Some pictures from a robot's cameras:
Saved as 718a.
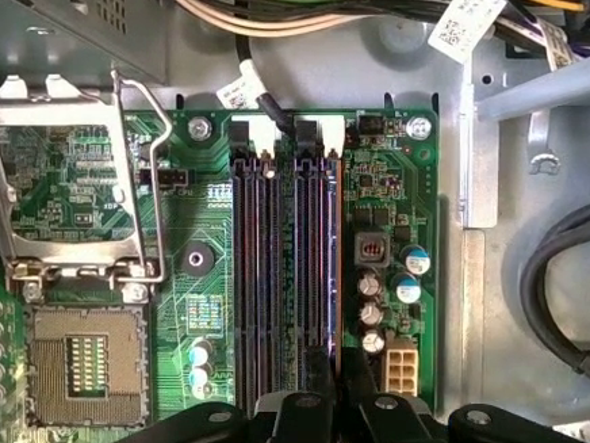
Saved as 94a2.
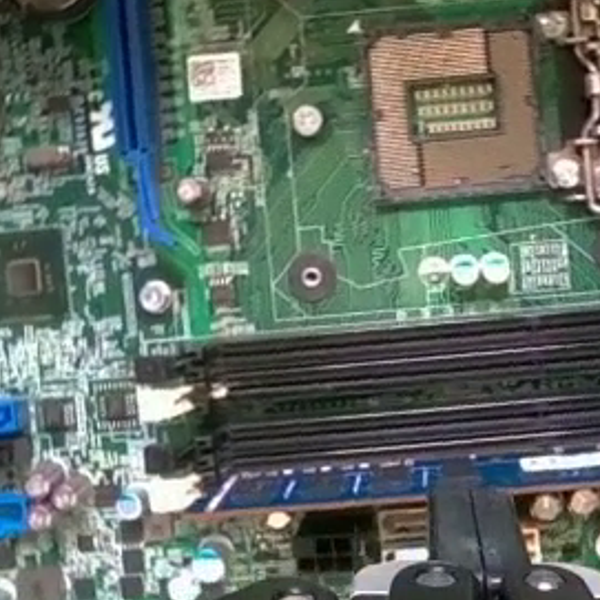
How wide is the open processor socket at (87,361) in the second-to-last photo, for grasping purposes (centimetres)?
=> 4.1
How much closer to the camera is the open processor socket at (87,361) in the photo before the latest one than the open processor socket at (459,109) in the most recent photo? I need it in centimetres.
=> 3.2
